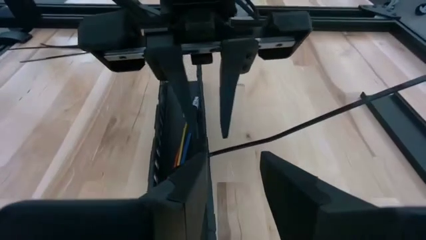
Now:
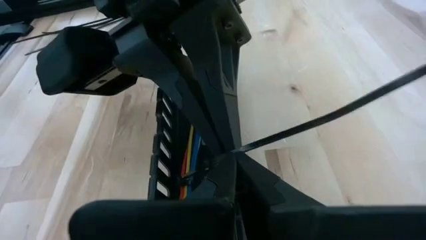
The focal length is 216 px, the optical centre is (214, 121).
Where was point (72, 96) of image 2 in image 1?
[62, 109]
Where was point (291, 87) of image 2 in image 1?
[246, 135]
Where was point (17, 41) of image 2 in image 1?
[13, 47]
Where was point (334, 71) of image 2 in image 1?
[280, 127]
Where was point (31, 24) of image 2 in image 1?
[30, 33]
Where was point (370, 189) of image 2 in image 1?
hidden
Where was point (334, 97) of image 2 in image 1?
[276, 147]
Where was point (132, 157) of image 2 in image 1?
[109, 173]
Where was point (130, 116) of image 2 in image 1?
[113, 137]
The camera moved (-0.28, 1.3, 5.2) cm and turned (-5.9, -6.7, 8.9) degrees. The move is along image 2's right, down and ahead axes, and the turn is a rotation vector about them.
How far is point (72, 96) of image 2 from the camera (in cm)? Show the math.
In image 1: (62, 109)
Lens distortion: small
With the camera's turn undone = (62, 109) rotated by (5.9, 6.7, -8.9) degrees = (95, 109)
Parallax in x = 95 - 72 = 23 px
Pixels from centre = 95 - 214 = -119 px
Depth = (focal length · move right - pixels from centre · move ahead) / parallax = (216 · (-0.28) - (-119) · 5.2) / 23 = (-60.48 - (-618.8)) / 23 = 558.32 / 23 = 24.3 cm
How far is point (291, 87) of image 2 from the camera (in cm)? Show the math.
In image 1: (246, 135)
Lens distortion: small
With the camera's turn undone = (246, 135) rotated by (5.9, 6.7, -8.9) degrees = (272, 106)
Parallax in x = 272 - 291 = -19 px
Pixels from centre = 272 - 214 = 58 px
Depth = (focal length · move right - pixels from centre · move ahead) / parallax = (216 · (-0.28) - 58 · 5.2) / (-19) = (-60.48 - 301.6) / (-19) = -362.08 / (-19) = 19.1 cm
